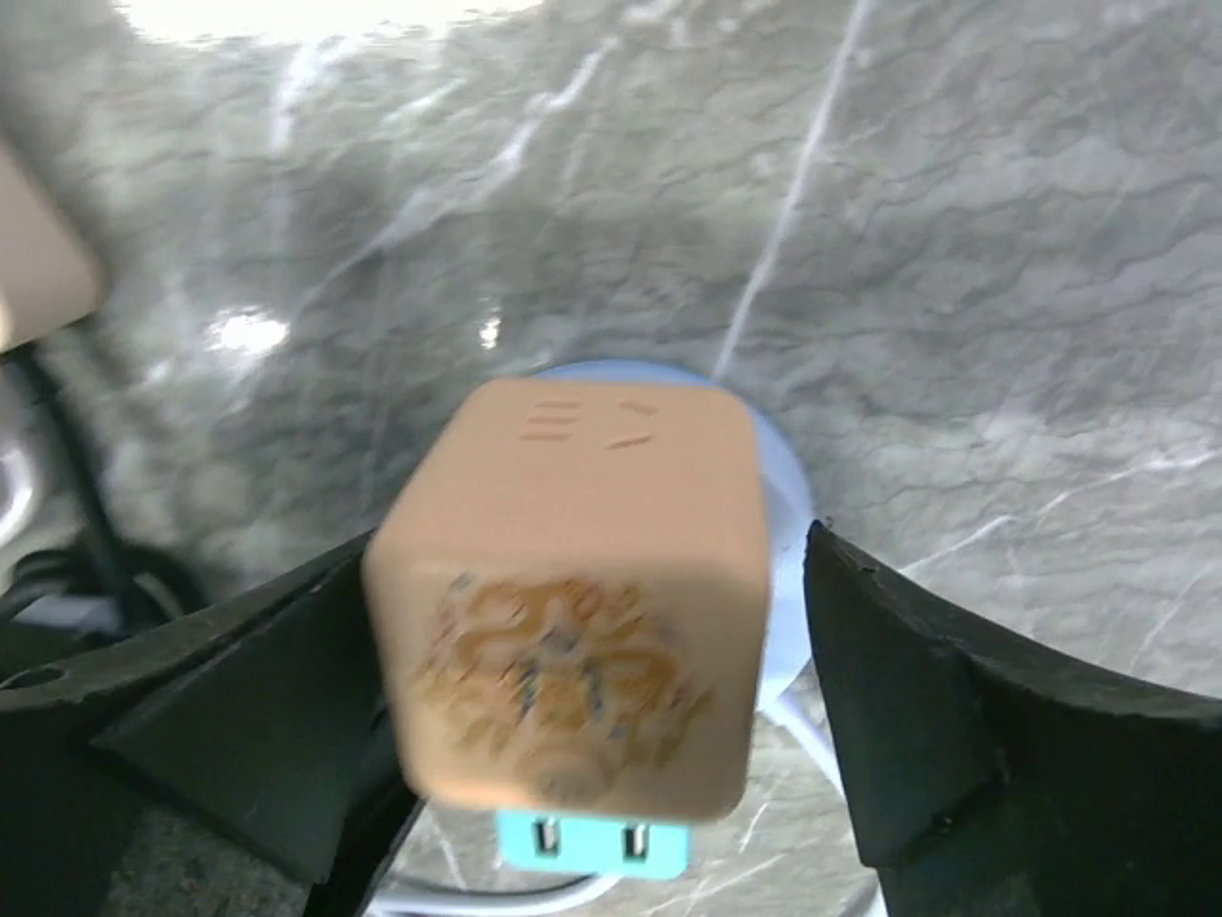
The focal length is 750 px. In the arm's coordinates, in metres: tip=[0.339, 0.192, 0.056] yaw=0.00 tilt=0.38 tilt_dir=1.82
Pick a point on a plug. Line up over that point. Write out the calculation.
Plug: at (541, 841)
Spot straight below the gripper: (598, 548)
Gap right in the picture: about -0.008 m
Gap up in the picture: about -0.048 m
Picture right, in the arm's axes = (cos(yaw), sin(yaw)) = (cos(0.00), sin(0.00)) = (1.000, 0.000)
Picture up, in the arm's axes = (-sin(yaw), cos(yaw)) = (0.000, 1.000)
Move = gap right * picture right + gap up * picture up = -0.008 * (1.000, 0.000) + (-0.048) * (0.000, 1.000) = (-0.008, -0.048) m
New position = tip + move = (0.339, 0.192) + (-0.008, -0.048) = (0.331, 0.144) m
Length of the move = sqrt((-0.008)^2 + (-0.048)^2) = 0.049 m
Already lined up (within 0.02 m)? 0.049 >= 0.02, so no
